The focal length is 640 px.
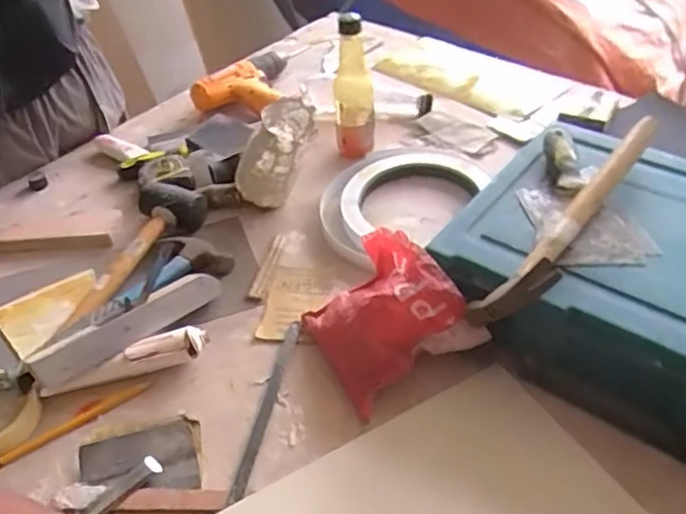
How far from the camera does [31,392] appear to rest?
0.634 metres

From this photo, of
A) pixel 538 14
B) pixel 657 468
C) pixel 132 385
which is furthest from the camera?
pixel 538 14

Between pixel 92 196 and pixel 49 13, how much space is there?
0.254 m

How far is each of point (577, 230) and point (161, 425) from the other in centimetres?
43.8

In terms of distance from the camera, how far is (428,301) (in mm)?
614

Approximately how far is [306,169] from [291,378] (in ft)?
1.154

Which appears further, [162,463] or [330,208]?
[330,208]

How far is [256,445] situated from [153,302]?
0.194m

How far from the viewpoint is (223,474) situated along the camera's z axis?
0.580 metres

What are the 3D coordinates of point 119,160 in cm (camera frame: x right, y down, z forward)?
(-33.8, -14.6, 96.7)

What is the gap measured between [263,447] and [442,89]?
0.690m

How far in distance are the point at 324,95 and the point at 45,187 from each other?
0.442 metres

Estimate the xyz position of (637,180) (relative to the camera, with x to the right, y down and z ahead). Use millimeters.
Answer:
(305, -79, 673)

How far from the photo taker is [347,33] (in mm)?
824

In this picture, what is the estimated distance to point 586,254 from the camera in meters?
0.613

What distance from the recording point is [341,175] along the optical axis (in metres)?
0.885

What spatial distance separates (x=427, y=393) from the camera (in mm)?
628

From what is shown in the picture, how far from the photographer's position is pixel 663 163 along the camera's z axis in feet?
2.262

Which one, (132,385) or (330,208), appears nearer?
(132,385)

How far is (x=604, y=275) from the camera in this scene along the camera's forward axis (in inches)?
23.26

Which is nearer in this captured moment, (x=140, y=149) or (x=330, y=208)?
(x=330, y=208)

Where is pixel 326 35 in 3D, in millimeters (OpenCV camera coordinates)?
(-31, -415, 1205)

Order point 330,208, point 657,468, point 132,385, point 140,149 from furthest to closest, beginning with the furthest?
point 140,149 > point 330,208 > point 132,385 > point 657,468
